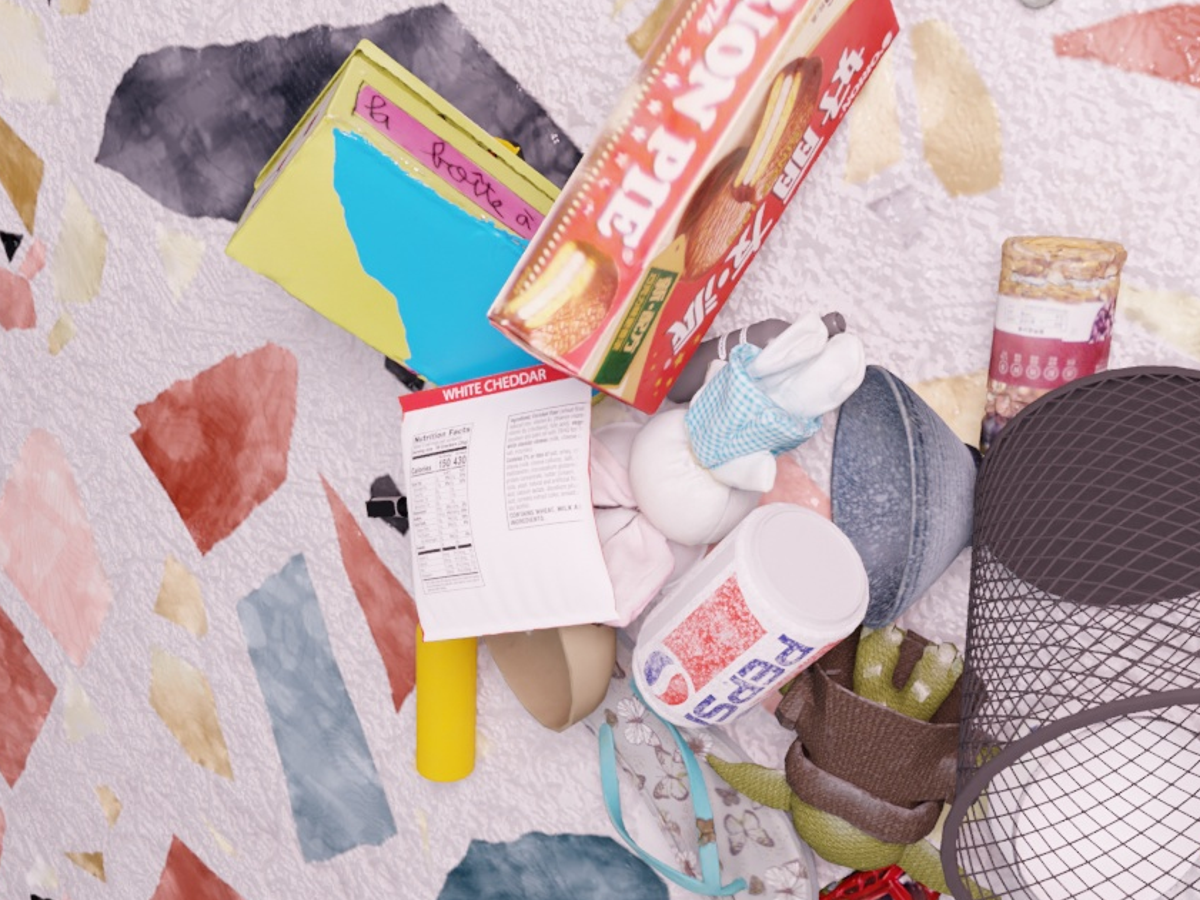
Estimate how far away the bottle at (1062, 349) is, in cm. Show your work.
Endpoints: (1009, 237), (984, 450)
Physical span: about 10.4 cm
Apparent span = sqrt((1009 - 984)^2 + (450 - 237)^2) = 214 px
Focal length: about 1310 px
Distance = focal length * physical span / apparent span = 1310 * 10.4 / 214 = 63.7 cm
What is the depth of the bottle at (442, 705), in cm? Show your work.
Endpoints: (446, 640), (446, 782)
Physical span: about 10.1 cm
Apparent span = 782 - 640 = 142 px
Distance = focal length * physical span / apparent span = 1310 * 10.1 / 142 = 93.2 cm
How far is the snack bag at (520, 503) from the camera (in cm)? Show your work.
Endpoints: (487, 377), (518, 632)
Physical span: about 14.2 cm
Apparent span = sqrt((518 - 487)^2 + (632 - 377)^2) = 257 px
Distance = focal length * physical span / apparent span = 1310 * 14.2 / 257 = 72.4 cm
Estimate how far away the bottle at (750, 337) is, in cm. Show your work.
Endpoints: (668, 394), (843, 315)
Physical span: about 10.8 cm
Apparent span = sqrt((843 - 668)^2 + (394 - 315)^2) = 192 px
Distance = focal length * physical span / apparent span = 1310 * 10.8 / 192 = 73.7 cm
